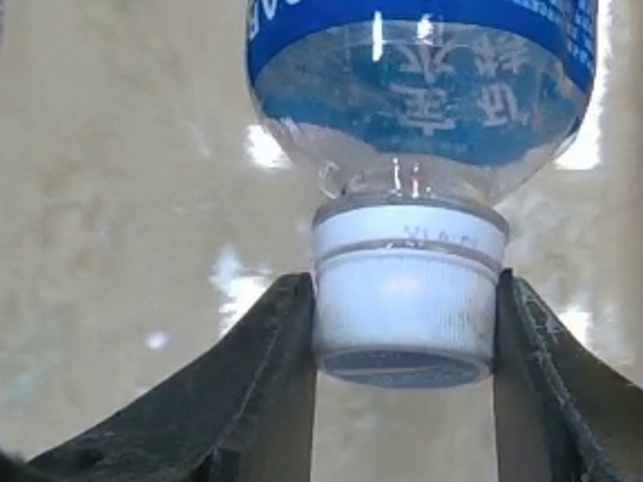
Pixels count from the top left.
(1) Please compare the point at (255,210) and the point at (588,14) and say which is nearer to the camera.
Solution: the point at (588,14)
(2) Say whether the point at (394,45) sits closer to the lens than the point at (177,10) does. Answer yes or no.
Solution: yes
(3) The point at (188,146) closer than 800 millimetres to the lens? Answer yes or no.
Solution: yes
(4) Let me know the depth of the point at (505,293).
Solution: 133 millimetres
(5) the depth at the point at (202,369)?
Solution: 105 millimetres
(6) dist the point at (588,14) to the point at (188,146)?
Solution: 328 millimetres
